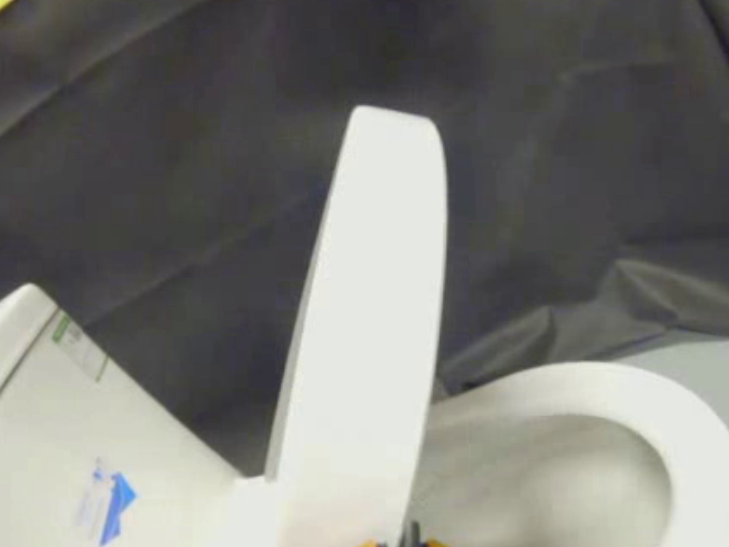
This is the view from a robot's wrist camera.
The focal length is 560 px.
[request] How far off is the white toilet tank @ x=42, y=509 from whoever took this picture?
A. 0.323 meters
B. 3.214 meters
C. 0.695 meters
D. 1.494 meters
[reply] A
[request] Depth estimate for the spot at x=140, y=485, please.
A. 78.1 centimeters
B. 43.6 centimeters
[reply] B
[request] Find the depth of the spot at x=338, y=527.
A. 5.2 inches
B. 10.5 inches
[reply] A
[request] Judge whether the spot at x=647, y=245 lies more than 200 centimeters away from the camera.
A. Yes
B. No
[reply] B
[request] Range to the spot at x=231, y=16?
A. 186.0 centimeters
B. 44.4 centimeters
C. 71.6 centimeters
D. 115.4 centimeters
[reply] C
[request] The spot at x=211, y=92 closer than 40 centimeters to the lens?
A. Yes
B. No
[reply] B
